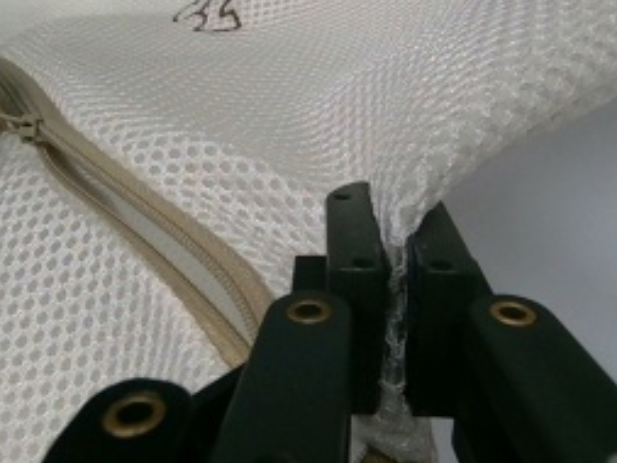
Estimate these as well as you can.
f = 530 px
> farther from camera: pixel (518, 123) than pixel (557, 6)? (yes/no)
No
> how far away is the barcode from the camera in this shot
Not visible
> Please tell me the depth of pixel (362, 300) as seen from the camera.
Approximately 8.0 cm
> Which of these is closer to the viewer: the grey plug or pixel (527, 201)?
No grey plug in this image
